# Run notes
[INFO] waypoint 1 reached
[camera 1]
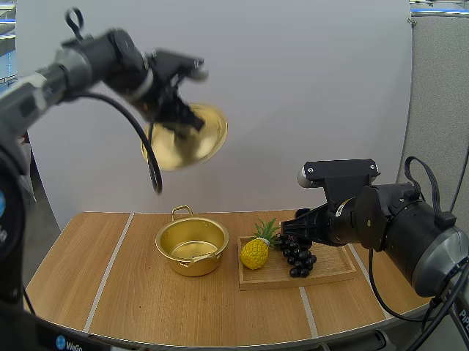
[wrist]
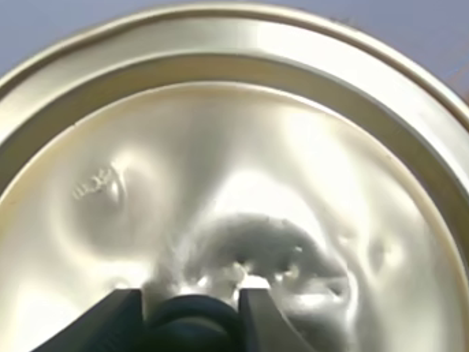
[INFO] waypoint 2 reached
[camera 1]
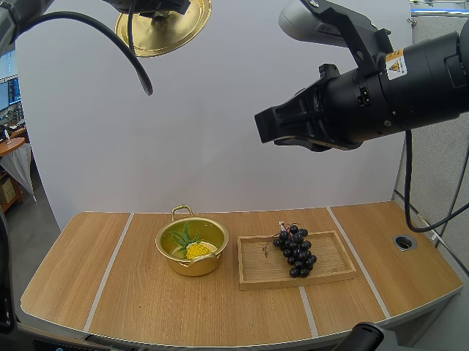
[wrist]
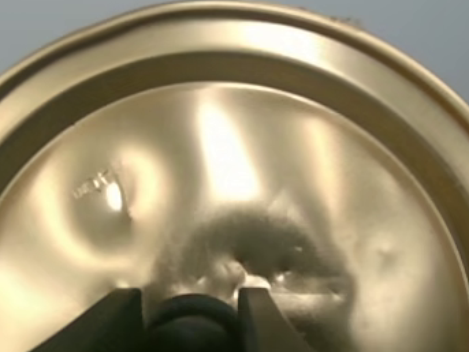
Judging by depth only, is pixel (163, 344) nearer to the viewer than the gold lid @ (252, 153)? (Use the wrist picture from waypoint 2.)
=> Yes
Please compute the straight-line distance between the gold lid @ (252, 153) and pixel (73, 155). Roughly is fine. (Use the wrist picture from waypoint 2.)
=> My estimate is 5 cm.
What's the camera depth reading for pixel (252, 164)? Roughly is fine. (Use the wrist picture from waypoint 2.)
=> Around 14 cm.
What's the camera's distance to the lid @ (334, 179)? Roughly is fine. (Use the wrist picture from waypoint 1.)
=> Looks like 14 cm.
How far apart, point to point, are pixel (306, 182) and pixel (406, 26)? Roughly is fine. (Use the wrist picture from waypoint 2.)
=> Around 26 cm, point to point.
